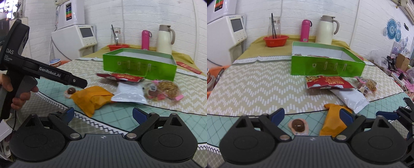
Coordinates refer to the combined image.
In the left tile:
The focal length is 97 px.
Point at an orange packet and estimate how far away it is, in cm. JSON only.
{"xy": [90, 99], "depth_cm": 20.0}
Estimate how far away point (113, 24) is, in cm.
76.2
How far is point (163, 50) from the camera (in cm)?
57.3
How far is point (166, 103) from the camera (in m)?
0.195
